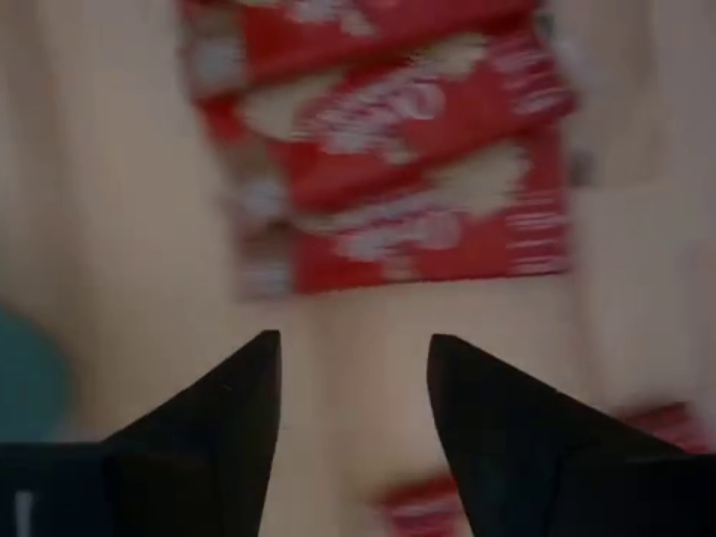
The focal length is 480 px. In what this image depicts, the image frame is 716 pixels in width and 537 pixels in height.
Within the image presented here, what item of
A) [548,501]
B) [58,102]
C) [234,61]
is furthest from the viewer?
[58,102]

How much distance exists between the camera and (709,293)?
251 mm

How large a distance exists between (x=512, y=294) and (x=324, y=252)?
0.322 feet

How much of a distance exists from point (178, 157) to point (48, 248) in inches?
3.30

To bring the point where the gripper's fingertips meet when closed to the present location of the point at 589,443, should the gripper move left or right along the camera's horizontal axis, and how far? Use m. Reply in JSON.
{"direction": "right", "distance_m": 0.028}

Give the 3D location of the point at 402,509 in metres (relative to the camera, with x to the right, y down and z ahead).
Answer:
(0.022, 0.122, 0.245)

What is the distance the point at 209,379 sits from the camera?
0.077 m

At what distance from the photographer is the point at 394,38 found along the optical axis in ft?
0.683

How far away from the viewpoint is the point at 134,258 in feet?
0.790

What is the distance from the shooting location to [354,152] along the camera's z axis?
0.207 metres

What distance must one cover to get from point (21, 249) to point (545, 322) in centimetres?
27.2

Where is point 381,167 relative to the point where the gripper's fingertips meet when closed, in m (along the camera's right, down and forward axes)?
(0.008, -0.063, 0.096)

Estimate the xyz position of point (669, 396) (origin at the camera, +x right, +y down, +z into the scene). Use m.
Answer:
(0.155, 0.064, 0.254)

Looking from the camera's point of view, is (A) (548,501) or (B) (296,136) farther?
(B) (296,136)

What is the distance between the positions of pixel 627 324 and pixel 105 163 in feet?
0.907

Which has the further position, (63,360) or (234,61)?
(63,360)

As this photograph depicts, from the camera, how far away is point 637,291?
25.0 centimetres

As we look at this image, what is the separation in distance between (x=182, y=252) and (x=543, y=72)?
0.612 ft

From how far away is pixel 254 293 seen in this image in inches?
9.57

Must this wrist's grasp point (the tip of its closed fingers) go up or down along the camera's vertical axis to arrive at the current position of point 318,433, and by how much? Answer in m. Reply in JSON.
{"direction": "down", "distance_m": 0.065}

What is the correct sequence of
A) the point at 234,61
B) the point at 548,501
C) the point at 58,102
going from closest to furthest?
the point at 548,501, the point at 234,61, the point at 58,102

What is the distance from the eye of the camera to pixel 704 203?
0.249 m

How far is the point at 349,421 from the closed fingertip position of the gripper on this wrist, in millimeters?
150

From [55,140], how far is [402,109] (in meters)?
0.177

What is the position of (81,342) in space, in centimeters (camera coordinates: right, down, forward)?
(-14.6, 3.9, 24.1)

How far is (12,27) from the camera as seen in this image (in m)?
0.233
